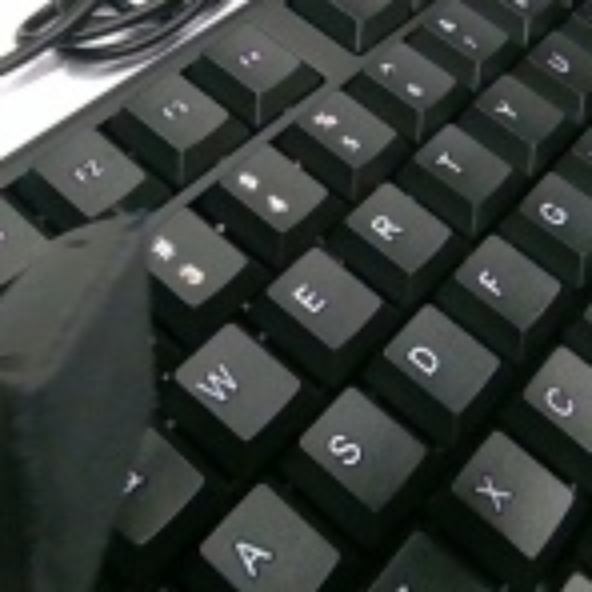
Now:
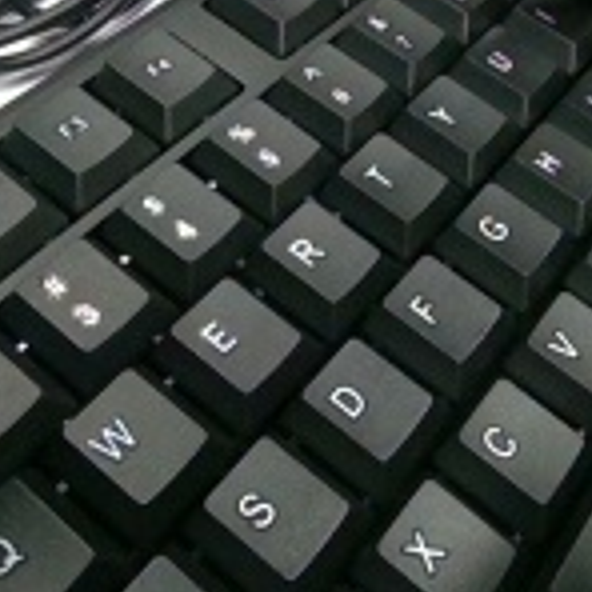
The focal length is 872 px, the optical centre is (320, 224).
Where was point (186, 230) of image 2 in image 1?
[278, 204]
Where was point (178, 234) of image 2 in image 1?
[271, 207]
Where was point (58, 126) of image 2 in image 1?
[161, 107]
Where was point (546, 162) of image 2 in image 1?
out of view
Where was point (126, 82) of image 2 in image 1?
[220, 70]
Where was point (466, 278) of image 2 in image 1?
[528, 256]
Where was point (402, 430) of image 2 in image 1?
[472, 387]
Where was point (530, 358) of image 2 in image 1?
[586, 329]
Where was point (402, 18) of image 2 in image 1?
[468, 20]
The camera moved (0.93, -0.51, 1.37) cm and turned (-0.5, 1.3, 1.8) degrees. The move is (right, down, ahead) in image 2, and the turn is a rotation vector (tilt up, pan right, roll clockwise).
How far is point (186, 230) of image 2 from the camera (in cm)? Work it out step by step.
In image 1: (278, 204)
Lens distortion: small
Corrected for the turn = (278, 204) rotated by (0.5, -1.3, -1.8) degrees = (257, 198)
Parallax in x = 257 − 186 = 71 px
Pixels from centre = 257 − 320 = -63 px
Depth = (focal length × move right − pixels from centre × move ahead) / parallax = (872 × 0.93 − (-63) × 1.37) / 71 = (810.96 − (-86.31)) / 71 = 897.27 / 71 = 12.6 cm
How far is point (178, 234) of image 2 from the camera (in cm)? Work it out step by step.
In image 1: (271, 207)
Lens distortion: small
Corrected for the turn = (271, 207) rotated by (0.5, -1.3, -1.8) degrees = (250, 201)
Parallax in x = 250 − 178 = 72 px
Pixels from centre = 250 − 320 = -70 px
Depth = (focal length × move right − pixels from centre × move ahead) / parallax = (872 × 0.93 − (-70) × 1.37) / 72 = (810.96 − (-95.9)) / 72 = 906.86 / 72 = 12.6 cm
